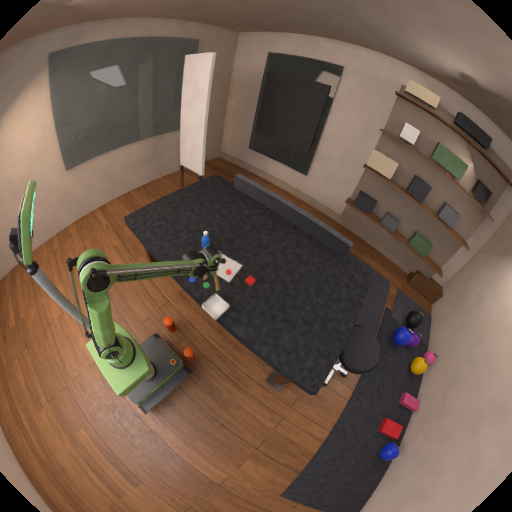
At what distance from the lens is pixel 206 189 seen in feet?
6.758

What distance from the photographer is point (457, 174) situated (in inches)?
58.49

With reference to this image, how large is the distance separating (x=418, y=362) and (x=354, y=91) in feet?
12.580

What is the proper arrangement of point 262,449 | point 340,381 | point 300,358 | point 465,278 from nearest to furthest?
1. point 300,358
2. point 262,449
3. point 340,381
4. point 465,278

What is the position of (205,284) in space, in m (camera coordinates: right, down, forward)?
(-0.341, 0.193, 1.325)

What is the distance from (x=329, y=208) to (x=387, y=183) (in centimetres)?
125.3

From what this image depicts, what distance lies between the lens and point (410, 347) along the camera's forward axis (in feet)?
6.672

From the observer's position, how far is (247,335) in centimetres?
115.9

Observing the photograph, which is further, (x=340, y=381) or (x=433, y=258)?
(x=433, y=258)

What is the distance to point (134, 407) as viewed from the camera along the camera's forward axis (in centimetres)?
121.2

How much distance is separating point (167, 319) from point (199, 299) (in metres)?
0.657

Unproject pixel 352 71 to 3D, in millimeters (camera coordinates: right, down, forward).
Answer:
(1414, -2704, 1822)

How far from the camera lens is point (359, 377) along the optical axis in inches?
68.90

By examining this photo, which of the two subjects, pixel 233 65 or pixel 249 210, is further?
pixel 233 65

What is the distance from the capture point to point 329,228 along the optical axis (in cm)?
175.1

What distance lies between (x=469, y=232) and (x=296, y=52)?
3899mm

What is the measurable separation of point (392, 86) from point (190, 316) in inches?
155.40

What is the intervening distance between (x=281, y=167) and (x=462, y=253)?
3724 millimetres

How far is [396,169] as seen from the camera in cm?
219.0

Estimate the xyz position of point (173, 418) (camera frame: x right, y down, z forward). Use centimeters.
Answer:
(-71.9, 141.6, 125.1)

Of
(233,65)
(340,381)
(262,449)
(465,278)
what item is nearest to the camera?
(262,449)

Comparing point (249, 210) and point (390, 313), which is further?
point (390, 313)

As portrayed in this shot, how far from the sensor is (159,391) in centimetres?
127.5
